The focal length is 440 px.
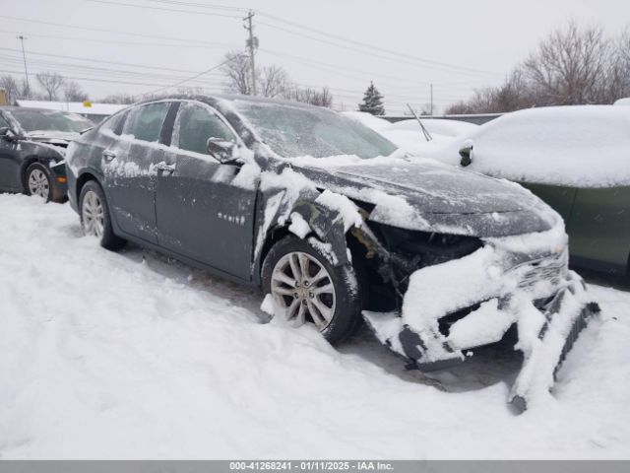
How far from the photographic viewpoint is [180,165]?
3375mm

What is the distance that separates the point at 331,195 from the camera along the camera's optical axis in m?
2.54

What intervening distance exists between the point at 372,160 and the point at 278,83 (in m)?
58.9

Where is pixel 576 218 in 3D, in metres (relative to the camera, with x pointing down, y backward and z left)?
(-0.15, -3.69, -2.17)

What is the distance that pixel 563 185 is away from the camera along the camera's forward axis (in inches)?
147

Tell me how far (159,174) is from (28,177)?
4116 millimetres

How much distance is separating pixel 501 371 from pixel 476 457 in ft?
3.00

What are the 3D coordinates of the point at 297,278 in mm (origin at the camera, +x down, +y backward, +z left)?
(257, -2723, 106)

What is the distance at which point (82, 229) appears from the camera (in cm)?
474

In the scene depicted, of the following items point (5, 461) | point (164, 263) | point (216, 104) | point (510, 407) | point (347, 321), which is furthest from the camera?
point (164, 263)

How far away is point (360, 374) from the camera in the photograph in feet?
7.95

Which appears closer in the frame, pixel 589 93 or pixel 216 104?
pixel 216 104

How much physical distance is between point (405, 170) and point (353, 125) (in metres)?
1.15

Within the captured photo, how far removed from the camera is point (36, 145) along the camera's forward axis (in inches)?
247

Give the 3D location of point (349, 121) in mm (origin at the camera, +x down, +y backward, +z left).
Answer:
(-1038, -4012, -316)

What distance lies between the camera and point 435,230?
228 centimetres

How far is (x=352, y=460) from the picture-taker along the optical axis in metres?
1.77

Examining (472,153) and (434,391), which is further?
(472,153)

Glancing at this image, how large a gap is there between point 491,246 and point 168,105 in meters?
2.85

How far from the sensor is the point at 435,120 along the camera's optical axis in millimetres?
10555

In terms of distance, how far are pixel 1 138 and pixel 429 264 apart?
6.83 metres

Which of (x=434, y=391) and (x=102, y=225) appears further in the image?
(x=102, y=225)

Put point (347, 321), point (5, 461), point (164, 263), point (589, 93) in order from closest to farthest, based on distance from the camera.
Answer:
point (5, 461)
point (347, 321)
point (164, 263)
point (589, 93)
